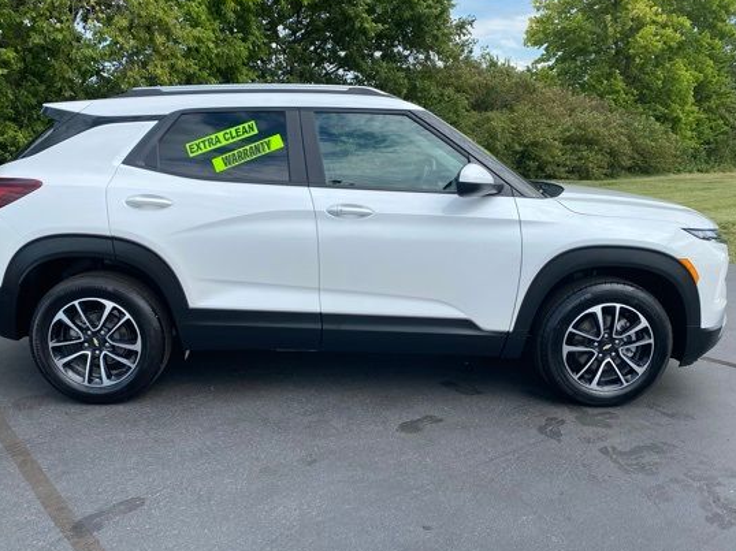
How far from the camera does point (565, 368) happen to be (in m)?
3.96

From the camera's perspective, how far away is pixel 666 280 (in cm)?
393

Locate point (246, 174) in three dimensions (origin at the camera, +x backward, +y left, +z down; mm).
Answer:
(-3902, 690, -576)

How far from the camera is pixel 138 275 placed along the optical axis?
13.0 ft

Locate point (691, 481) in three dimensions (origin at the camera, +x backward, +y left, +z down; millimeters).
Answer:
(-3197, -1521, 972)

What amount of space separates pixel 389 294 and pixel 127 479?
1.66m

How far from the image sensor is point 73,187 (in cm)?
382

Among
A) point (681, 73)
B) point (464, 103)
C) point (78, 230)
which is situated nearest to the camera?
point (78, 230)

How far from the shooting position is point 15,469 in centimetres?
320

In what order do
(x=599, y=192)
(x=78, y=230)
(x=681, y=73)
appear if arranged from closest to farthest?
(x=78, y=230), (x=599, y=192), (x=681, y=73)

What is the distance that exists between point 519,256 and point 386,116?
1.11 metres

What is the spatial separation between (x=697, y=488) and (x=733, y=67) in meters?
48.0

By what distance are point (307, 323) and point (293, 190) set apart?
2.48 feet

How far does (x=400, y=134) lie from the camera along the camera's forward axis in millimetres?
3966

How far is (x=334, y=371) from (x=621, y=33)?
37.5 m

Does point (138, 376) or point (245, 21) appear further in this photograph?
point (245, 21)

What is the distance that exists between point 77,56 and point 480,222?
514 inches

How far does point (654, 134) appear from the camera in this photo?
3176cm

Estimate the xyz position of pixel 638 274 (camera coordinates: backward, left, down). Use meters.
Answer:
(-3.99, -1.58, -0.01)

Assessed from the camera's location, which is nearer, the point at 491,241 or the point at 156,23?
the point at 491,241

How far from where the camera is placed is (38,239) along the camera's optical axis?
383 cm

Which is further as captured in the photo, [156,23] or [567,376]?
[156,23]

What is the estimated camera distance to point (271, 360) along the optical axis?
15.6 ft
